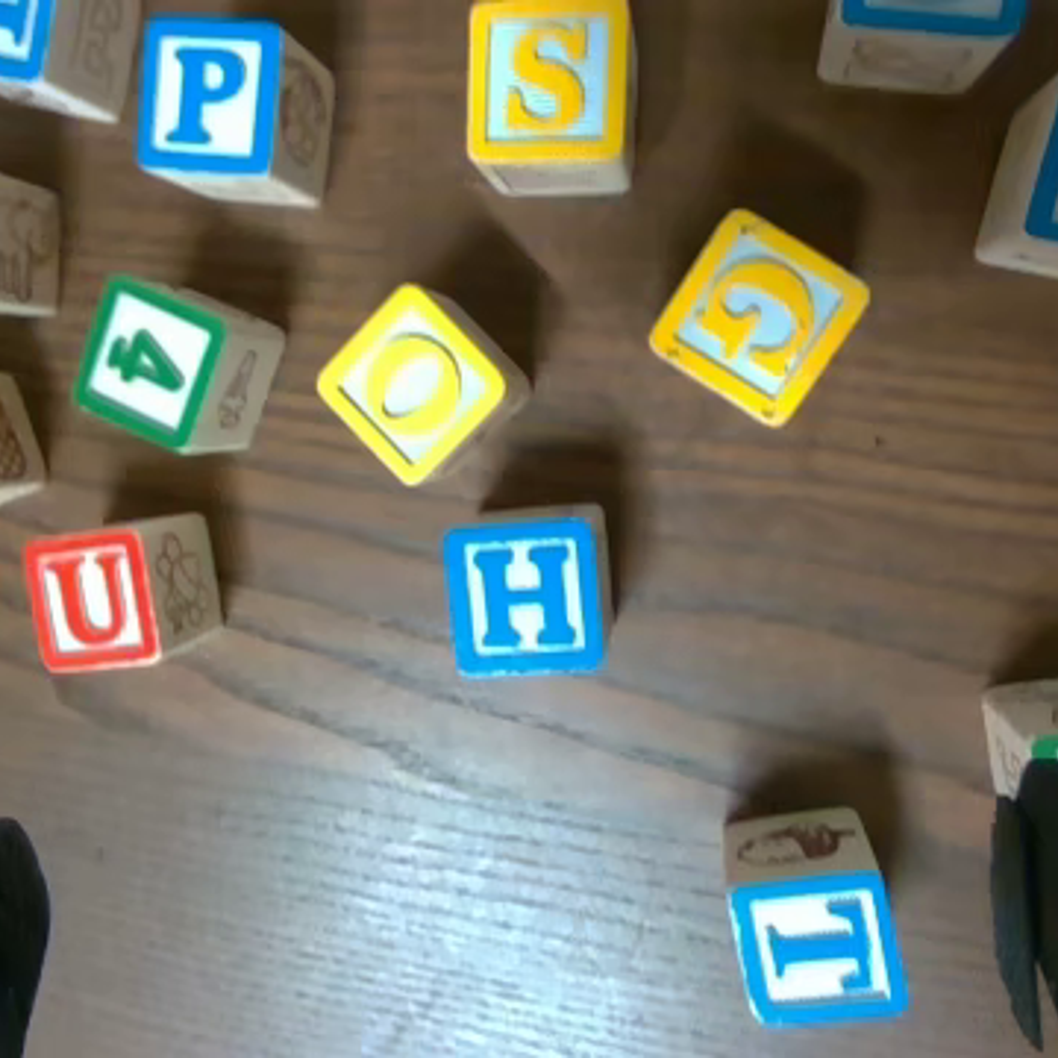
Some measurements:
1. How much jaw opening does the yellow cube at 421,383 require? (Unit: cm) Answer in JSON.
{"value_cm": 3.3}
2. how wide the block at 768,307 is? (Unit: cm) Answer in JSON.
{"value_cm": 3.0}
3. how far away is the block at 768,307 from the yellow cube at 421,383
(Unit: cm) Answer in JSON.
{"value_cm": 6.8}
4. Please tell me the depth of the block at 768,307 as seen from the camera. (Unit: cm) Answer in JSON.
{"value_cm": 17.5}
